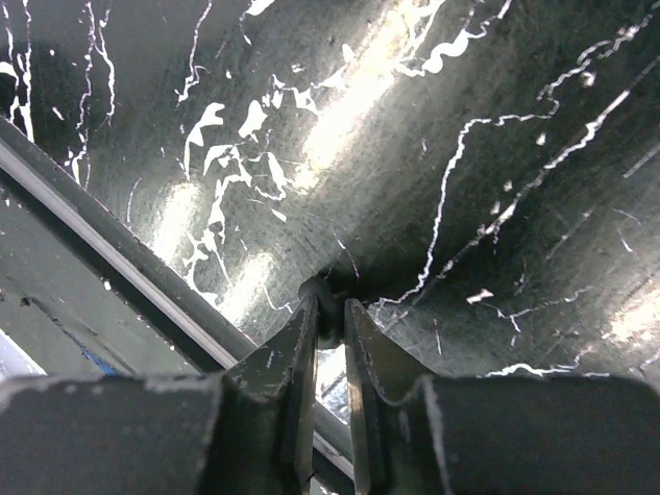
Pixel <191, 283> lies at roughly 7.6 in from the camera.
In this image, the depth of pixel <340, 89> is roughly 5.1 in.
Comparing pixel <547, 96> and pixel <356, 256>, the more distant object is pixel <356, 256>.
